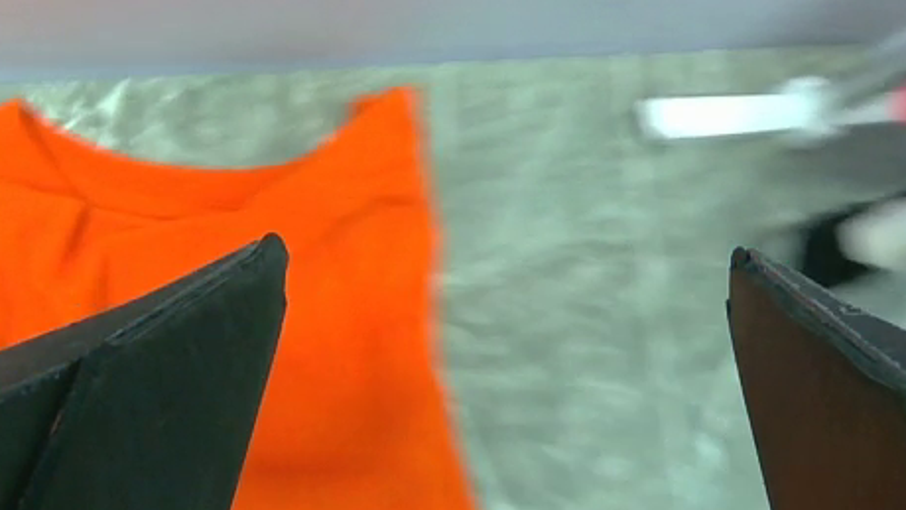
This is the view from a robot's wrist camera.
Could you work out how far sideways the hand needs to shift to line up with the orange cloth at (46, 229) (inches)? 8 inches to the left
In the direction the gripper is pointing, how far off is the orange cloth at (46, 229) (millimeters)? roughly 98 millimeters
